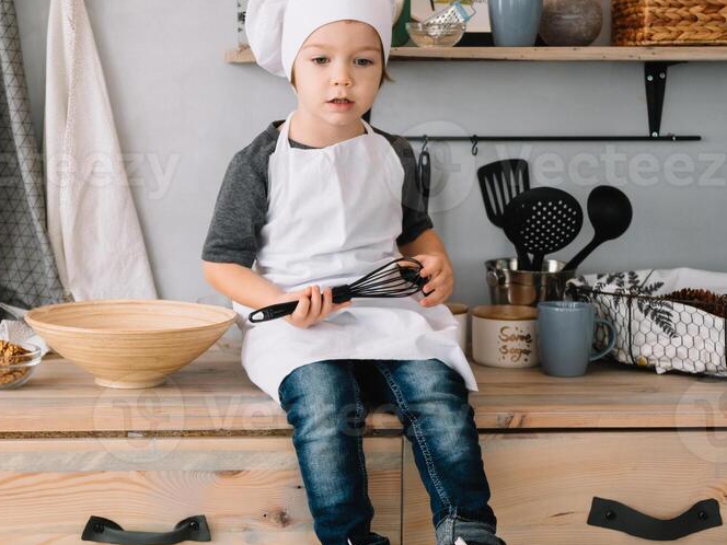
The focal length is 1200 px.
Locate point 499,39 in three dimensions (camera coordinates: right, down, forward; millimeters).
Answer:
(213, -367, 1909)

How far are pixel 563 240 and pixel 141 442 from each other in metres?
0.83

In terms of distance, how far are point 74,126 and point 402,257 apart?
59cm

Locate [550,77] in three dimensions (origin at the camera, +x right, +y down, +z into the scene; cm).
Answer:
(32, -34, 211)

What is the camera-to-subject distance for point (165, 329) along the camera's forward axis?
1636 millimetres

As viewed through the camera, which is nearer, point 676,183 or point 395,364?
point 395,364

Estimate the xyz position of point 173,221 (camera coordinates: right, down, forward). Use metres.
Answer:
(-0.33, -0.09, 2.04)

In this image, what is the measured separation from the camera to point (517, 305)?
1997 mm

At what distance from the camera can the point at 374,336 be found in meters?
1.66

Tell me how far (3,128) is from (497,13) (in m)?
0.82

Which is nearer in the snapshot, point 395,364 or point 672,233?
point 395,364

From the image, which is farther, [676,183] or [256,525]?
[676,183]

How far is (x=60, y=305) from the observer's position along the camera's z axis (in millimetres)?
1800

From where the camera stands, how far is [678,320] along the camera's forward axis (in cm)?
185

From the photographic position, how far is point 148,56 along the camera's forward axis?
1991 millimetres

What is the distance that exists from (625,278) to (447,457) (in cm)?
63

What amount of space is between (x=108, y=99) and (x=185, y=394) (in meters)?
0.57

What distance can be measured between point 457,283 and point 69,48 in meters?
0.78

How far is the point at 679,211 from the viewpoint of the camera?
7.13ft

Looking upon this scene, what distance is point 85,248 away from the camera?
1966 mm

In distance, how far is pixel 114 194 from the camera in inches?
77.2
